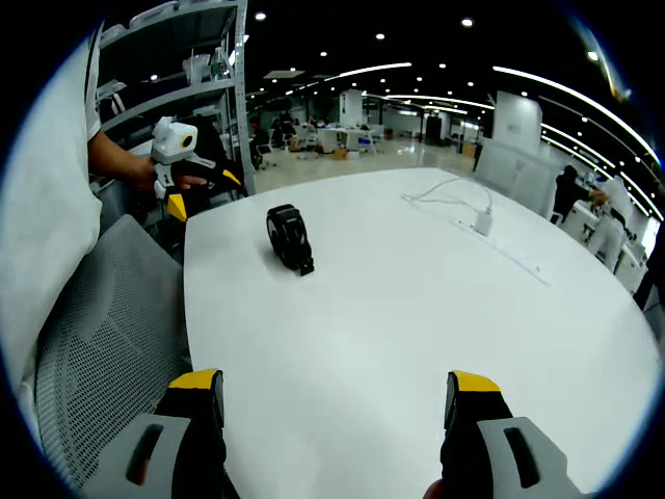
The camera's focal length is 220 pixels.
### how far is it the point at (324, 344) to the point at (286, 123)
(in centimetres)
That's roughly 571 cm.

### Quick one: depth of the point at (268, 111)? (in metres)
Depth: 4.50 m.

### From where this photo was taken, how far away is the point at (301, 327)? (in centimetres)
I'd estimate 24 cm.

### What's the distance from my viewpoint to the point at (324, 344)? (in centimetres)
It's about 23 cm away.

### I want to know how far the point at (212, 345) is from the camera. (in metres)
Roughly 0.22 m from the viewpoint.

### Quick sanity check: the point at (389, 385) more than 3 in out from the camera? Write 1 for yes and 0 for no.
1

